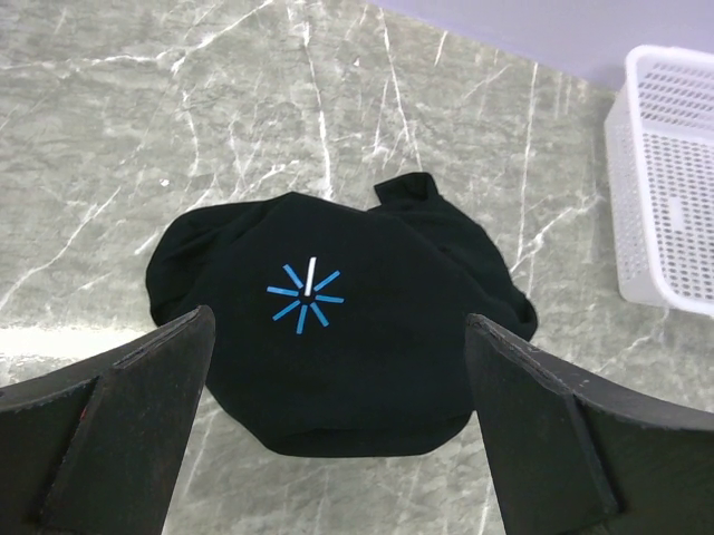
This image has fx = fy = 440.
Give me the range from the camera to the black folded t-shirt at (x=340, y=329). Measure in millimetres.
307 millimetres

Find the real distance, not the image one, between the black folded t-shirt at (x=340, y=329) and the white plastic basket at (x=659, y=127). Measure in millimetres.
613 millimetres

